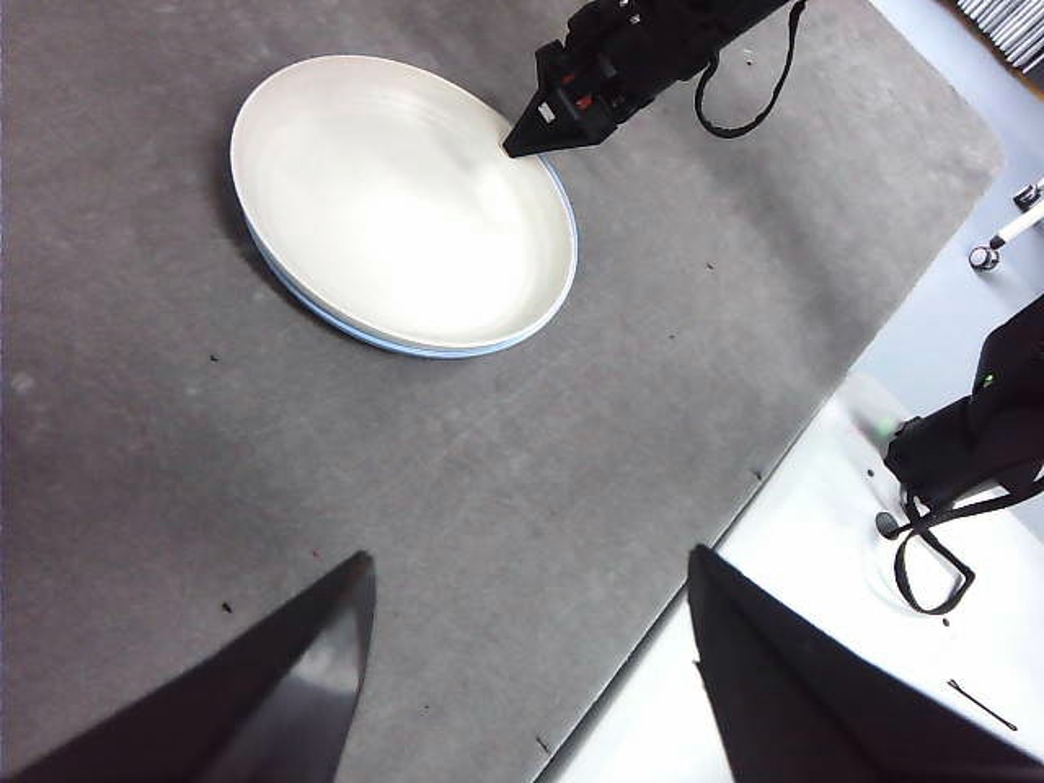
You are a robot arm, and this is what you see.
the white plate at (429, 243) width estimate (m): 0.209
